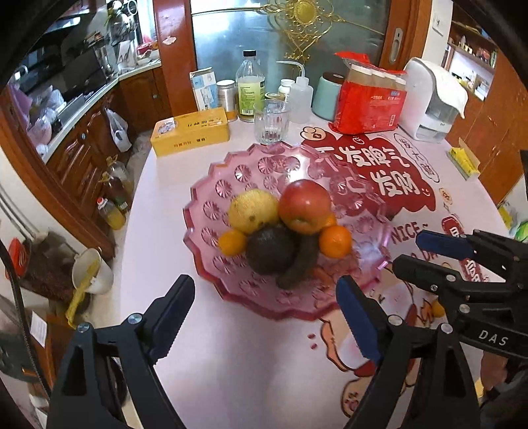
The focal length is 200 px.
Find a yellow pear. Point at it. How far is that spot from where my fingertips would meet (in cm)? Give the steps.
Where the fingertips would meet: at (262, 276), depth ≈ 13.1 cm
Yellow pear: at (251, 211), depth ≈ 24.3 cm
Forward = object depth - fingertip depth = 24.3 - 13.1 = 11.2 cm
Right of the fingertips ≈ -1.3 cm
Down from the fingertips ≈ -5.0 cm
Straight-line distance = √(forward² + right² + down²) = √(11.2² + (-1.3)² + (-5.0)²) = 12.3 cm
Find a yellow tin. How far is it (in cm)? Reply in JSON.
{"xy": [189, 132], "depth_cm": 39.5}
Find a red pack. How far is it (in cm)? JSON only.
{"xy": [370, 99], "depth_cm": 38.8}
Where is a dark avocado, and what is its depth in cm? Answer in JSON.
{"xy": [271, 250], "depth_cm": 22.7}
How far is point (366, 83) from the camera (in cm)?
35.3
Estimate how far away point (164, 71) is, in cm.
37.8
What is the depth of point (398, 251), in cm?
29.5
